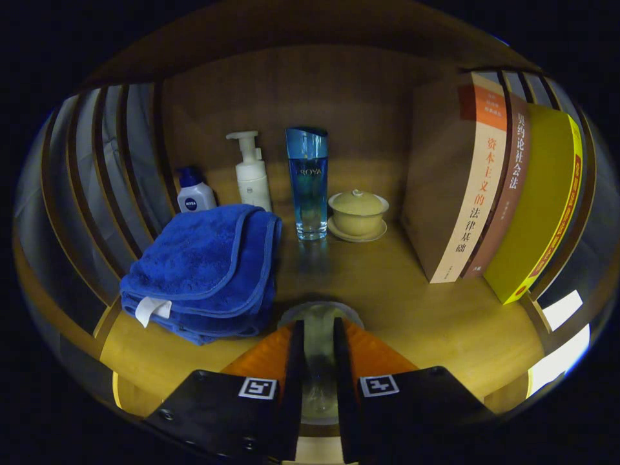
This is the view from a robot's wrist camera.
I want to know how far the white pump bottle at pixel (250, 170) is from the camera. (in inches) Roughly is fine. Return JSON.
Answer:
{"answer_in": 12}
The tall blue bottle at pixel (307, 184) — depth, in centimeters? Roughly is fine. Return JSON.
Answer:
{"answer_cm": 29}
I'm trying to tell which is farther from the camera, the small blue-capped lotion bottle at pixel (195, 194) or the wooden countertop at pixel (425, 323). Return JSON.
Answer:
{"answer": "small blue-capped lotion bottle"}
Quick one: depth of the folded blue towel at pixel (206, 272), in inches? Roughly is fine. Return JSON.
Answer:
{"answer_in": 7}
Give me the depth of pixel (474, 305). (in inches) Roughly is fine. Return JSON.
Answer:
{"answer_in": 7}
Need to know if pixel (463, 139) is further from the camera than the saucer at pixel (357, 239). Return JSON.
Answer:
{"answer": false}
